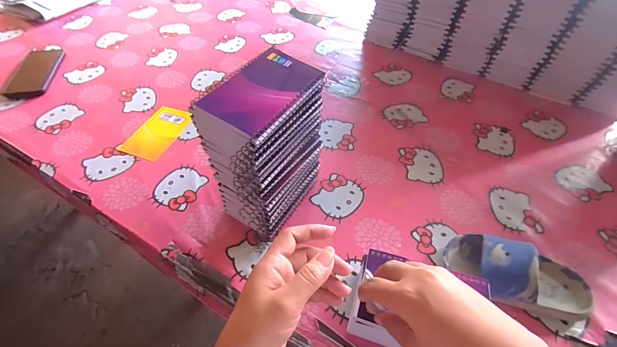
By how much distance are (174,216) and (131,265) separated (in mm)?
1043

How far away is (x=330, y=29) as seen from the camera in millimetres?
823

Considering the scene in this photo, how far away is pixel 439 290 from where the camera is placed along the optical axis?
0.229m

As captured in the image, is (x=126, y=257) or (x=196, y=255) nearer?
(x=196, y=255)

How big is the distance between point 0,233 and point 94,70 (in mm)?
1126

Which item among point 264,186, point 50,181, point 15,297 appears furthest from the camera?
point 15,297

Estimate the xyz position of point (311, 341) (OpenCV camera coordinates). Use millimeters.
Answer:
(4, 197, 361)

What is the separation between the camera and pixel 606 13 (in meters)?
0.522

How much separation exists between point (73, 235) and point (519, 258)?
1.644 meters

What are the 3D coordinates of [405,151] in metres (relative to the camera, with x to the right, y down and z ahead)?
(0.176, -0.039, 0.557)

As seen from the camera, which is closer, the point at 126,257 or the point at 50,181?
the point at 50,181

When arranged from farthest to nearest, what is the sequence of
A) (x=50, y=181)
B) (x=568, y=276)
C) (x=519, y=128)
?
(x=519, y=128)
(x=50, y=181)
(x=568, y=276)

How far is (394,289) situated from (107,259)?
143.8 centimetres

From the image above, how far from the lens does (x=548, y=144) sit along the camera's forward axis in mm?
567

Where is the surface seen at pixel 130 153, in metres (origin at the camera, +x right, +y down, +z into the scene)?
(-0.309, -0.034, 0.536)

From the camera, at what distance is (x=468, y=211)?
481mm

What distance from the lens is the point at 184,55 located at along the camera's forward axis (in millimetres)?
730

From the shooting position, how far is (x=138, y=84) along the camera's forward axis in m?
0.650

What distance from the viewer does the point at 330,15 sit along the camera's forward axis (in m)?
0.878

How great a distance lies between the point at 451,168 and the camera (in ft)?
1.743

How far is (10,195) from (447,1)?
5.552 feet

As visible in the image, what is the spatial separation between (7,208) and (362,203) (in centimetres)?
155.7

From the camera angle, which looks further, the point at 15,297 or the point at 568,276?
the point at 15,297
